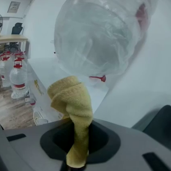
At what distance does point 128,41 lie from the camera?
9.1 centimetres

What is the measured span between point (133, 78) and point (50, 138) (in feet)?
1.138

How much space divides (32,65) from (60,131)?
0.189m

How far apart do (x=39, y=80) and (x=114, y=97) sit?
0.334 metres

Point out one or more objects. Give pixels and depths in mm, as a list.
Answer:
- cloth (72, 97): 81 mm

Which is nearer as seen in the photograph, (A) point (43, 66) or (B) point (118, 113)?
(A) point (43, 66)

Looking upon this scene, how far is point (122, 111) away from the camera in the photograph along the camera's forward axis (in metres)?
0.308

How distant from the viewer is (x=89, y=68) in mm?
150

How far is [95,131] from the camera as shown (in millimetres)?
72

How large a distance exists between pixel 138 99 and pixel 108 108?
173 millimetres

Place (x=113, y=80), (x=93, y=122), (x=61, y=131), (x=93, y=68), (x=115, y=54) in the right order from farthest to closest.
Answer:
(x=113, y=80) → (x=93, y=68) → (x=115, y=54) → (x=93, y=122) → (x=61, y=131)

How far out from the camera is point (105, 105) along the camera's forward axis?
1.138 ft

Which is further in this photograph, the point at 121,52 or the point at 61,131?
the point at 121,52

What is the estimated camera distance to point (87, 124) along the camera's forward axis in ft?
0.268

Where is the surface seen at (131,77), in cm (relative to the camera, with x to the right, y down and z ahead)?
(21.6, -3.9, 25.7)

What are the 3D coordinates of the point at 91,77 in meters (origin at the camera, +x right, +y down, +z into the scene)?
(0.020, -0.027, 0.196)

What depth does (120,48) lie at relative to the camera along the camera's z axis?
10.4cm

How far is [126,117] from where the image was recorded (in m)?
0.301
